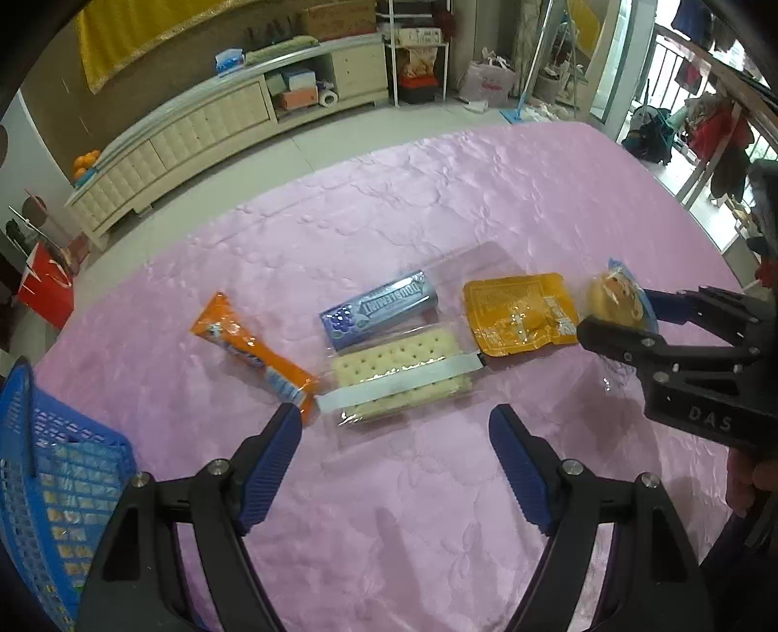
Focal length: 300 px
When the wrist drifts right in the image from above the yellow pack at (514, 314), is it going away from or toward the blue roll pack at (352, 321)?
Away from
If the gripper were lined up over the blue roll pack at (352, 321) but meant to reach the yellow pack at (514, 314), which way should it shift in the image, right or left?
Right
